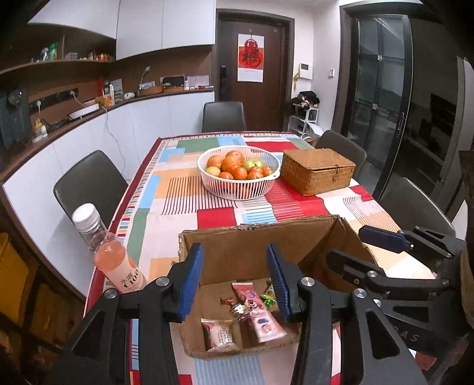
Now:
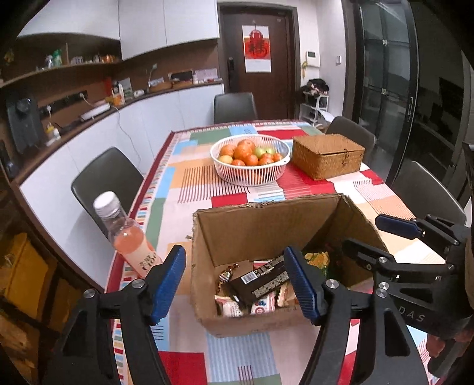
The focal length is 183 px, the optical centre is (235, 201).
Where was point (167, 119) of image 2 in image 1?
[156, 124]
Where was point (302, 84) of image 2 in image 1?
[293, 96]
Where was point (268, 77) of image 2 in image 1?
[260, 87]
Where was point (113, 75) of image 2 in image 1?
[105, 74]
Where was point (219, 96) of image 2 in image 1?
[210, 104]
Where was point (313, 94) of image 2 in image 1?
[303, 106]
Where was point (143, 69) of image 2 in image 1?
[136, 71]
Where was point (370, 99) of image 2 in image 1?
[360, 114]
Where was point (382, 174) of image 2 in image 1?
[370, 189]
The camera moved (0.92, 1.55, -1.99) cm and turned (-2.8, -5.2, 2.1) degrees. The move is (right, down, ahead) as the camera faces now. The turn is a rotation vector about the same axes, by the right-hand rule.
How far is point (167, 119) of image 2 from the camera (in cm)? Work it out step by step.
In image 1: (156, 124)
Lens distortion: too large to triangulate
Depth ~ 171.3 cm
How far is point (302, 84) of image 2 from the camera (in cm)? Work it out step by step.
In image 1: (293, 96)
Lens distortion: too large to triangulate
Depth ~ 185.5 cm
